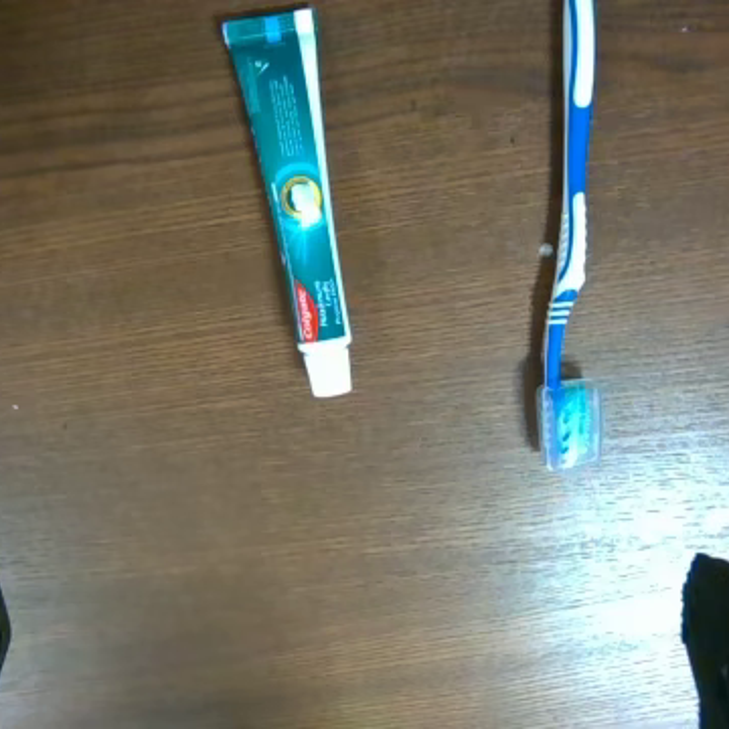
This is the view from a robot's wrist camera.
The green toothpaste tube: does the gripper go up or down in its camera picture to point straight at it?

up

If the hand keeps moving straight where it points, how far until the fingertips are level with the green toothpaste tube? (in meters) Leave out the unit.

0.202

